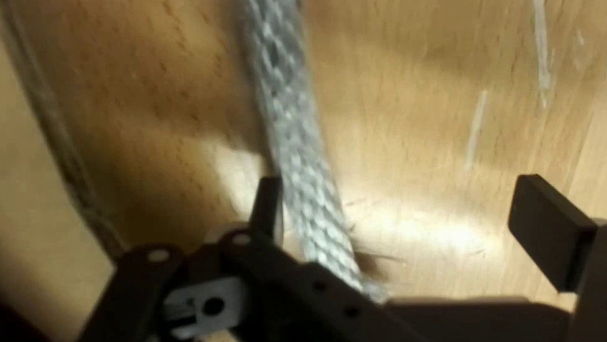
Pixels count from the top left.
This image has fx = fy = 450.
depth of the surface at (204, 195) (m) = 0.163
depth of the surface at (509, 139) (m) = 0.164
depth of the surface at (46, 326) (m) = 0.111
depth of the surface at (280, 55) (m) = 0.139
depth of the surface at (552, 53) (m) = 0.149
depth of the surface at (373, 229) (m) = 0.178
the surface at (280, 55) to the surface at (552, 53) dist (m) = 0.091
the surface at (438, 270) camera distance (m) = 0.193
